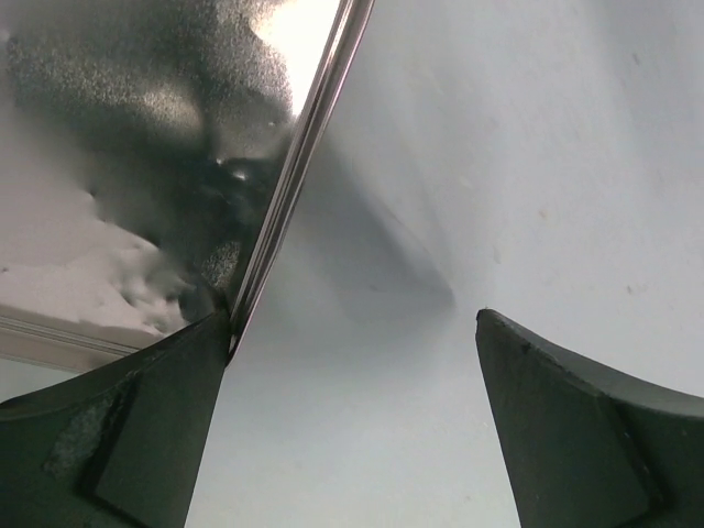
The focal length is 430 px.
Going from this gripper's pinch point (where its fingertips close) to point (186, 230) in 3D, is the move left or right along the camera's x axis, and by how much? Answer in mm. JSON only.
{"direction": "left", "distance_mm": 53}

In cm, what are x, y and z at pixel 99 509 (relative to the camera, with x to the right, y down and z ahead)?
(-4.6, 4.3, 7.6)

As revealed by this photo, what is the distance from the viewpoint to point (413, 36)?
0.429ft

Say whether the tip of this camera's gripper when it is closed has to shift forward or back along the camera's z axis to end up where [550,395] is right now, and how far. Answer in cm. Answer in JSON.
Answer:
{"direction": "back", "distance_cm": 5.8}

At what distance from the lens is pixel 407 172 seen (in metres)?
0.146

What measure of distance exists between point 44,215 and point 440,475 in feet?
0.626

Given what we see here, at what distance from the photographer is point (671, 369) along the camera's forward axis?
20.0 centimetres

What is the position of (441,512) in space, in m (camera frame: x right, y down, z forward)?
(0.042, 0.121, 0.210)

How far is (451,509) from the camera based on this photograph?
0.692 ft

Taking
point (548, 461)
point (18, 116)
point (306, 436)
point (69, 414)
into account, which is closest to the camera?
point (69, 414)

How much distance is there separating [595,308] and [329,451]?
0.129 m

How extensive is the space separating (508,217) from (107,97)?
5.37 inches

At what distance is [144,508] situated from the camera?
0.090 m

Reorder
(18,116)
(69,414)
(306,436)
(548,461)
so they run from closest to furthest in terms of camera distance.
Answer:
(69,414)
(548,461)
(18,116)
(306,436)

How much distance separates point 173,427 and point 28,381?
3.34 inches

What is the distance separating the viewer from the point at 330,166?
0.141 m

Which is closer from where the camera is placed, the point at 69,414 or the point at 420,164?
the point at 69,414

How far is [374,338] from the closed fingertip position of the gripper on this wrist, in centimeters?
2.3

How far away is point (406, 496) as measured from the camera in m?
0.202

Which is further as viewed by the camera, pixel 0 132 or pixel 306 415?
pixel 306 415

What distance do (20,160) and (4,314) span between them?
5.3cm

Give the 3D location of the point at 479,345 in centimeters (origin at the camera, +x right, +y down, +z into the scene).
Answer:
(4.1, 2.6, 14.4)

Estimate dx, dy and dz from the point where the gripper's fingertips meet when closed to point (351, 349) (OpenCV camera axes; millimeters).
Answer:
(0, 14, 18)

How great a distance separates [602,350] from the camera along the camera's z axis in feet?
0.621

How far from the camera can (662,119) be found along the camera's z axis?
154 mm

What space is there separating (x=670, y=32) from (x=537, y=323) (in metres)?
0.112

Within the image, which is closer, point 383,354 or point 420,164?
point 420,164
